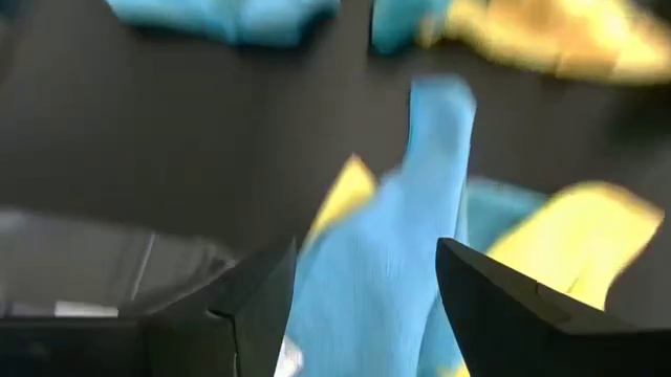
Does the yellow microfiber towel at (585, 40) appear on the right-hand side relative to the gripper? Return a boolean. true
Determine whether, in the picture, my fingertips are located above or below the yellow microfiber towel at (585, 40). below
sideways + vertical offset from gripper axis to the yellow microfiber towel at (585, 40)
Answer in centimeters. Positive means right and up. 19.2, 7.4
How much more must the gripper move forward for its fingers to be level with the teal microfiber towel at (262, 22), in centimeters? 18.3
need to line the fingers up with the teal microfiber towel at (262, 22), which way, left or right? left
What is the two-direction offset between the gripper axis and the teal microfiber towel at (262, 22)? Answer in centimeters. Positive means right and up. -6.7, 8.4
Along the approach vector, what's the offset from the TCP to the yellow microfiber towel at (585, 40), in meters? 0.206
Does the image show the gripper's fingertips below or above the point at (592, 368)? above
